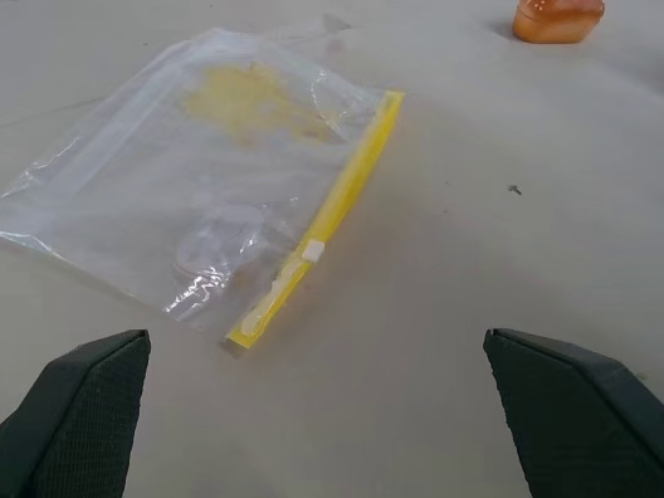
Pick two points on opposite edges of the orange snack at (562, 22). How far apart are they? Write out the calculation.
Real size ≈ 7.0 cm
Edge pixels: (514, 22), (597, 22)
Apparent size = 597 − 514 = 83 px
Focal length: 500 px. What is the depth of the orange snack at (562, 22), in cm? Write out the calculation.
Depth = focal length × real size / apparent size = 500 × 7.0 / 83 = 42.2 cm
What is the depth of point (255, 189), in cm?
24.4
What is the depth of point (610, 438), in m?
0.066
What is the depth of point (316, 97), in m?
0.307
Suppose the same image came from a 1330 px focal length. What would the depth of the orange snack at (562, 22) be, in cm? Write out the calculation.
Depth = focal length × real size / apparent size = 1330 × 7.0 / 83 = 112.2 cm
